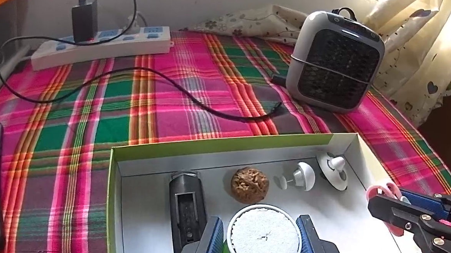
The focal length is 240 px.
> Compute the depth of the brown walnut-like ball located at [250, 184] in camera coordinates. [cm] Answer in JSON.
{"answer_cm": 17.9}
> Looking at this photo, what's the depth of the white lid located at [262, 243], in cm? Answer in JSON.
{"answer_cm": 9.7}
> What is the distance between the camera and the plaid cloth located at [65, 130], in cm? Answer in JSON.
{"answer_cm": 18.7}
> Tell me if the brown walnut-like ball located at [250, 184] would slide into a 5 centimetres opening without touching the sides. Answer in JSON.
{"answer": true}
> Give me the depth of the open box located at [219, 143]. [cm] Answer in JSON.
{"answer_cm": 18.8}
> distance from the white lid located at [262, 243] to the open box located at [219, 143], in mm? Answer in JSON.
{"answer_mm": 109}
